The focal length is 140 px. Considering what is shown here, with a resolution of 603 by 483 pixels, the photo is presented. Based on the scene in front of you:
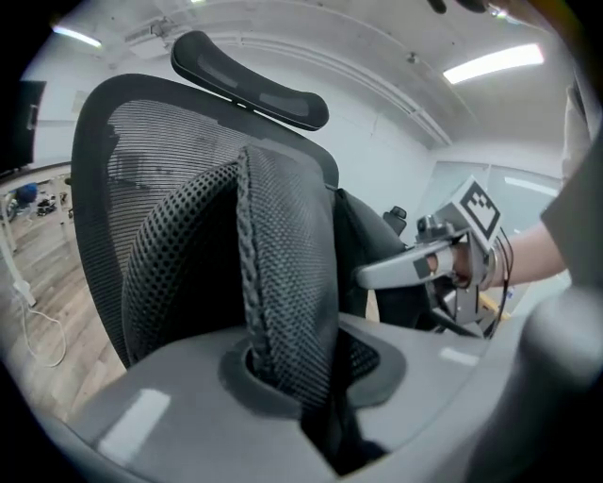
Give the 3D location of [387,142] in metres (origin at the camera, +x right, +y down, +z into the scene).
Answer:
(1.497, -1.753, 2.059)

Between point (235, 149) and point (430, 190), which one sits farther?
point (430, 190)

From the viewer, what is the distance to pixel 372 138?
2.016 metres

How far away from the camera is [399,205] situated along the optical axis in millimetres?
2533

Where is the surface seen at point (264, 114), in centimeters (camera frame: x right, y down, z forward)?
(-8.1, -25.2, 22.5)

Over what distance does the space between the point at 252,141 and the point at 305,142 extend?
0.460 feet

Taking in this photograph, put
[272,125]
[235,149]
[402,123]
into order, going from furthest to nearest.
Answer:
[402,123] > [272,125] > [235,149]

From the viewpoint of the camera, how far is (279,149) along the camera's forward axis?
279 mm

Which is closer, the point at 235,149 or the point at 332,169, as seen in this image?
the point at 235,149

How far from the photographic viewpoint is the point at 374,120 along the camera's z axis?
1.893 metres

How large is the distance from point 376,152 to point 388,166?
1.174ft

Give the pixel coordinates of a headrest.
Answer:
(250, 80)

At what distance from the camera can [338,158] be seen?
2118 millimetres

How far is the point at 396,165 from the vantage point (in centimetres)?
222.4

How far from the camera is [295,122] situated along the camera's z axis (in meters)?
0.262

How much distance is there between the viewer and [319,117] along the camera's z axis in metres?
0.284

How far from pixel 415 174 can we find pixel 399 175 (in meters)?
0.416

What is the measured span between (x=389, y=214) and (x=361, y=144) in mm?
1398
